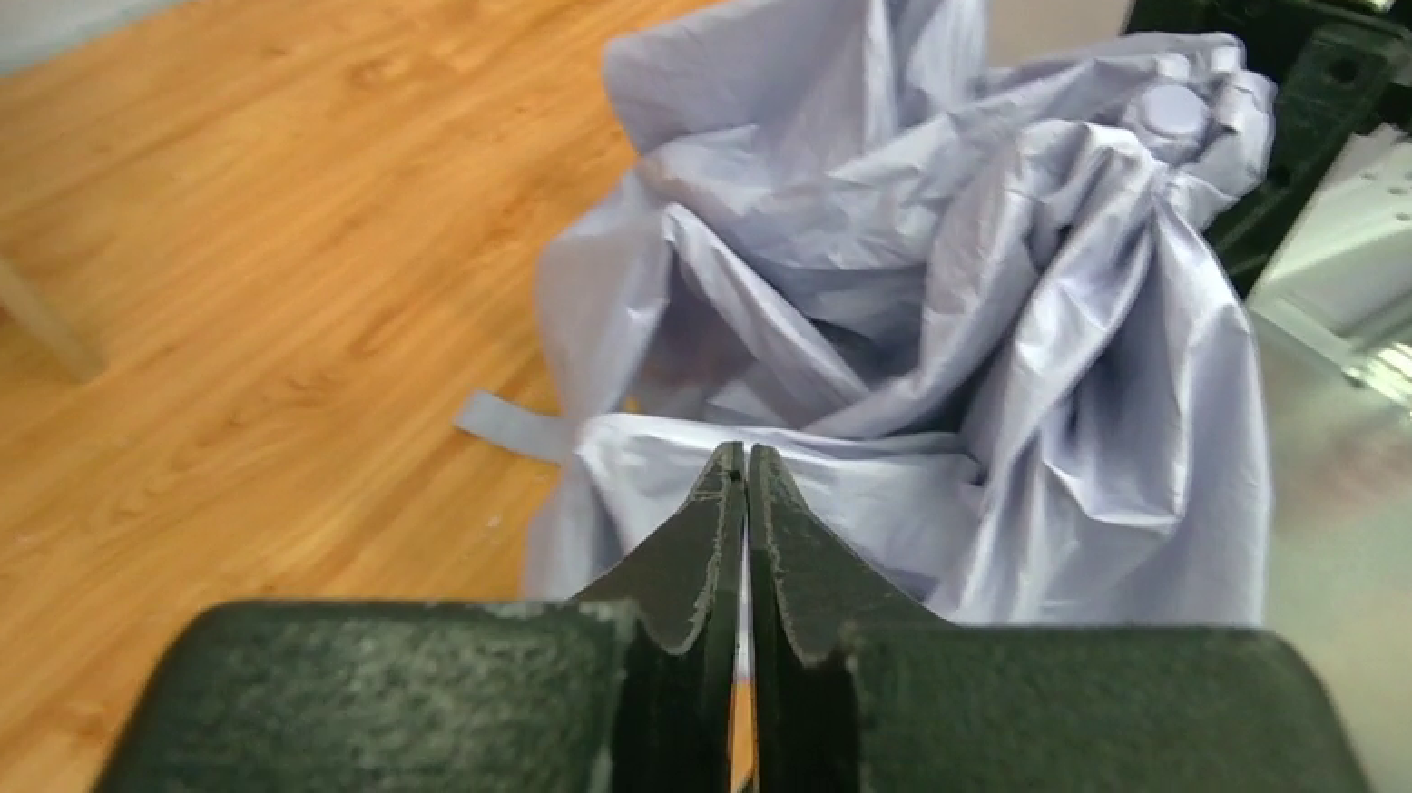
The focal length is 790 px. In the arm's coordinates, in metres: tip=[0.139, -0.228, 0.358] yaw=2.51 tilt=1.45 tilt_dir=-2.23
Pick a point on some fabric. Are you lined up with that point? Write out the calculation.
Fabric: pixel (884, 280)
Going straight down, the gripper lands at: (612, 718)
Offset right in the picture ~ 0.061 m
Offset up in the picture ~ 0.100 m
Picture right, in the arm's axes = (cos(yaw), sin(yaw)) = (cos(2.51), sin(2.51)) = (-0.807, 0.590)
Picture up, in the arm's axes = (-sin(yaw), cos(yaw)) = (-0.590, -0.807)
Move = offset right * picture right + offset up * picture up = 0.061 * (-0.807, 0.590) + 0.100 * (-0.590, -0.807) = (-0.108, -0.045) m
Target = tip + move = (0.139, -0.228) + (-0.108, -0.045) = (0.031, -0.273) m
Distance to move = sqrt((-0.108)**2 + (-0.045)**2) = 0.117 m
Lined up (within 0.02 m)? 0.117 >= 0.02, so no
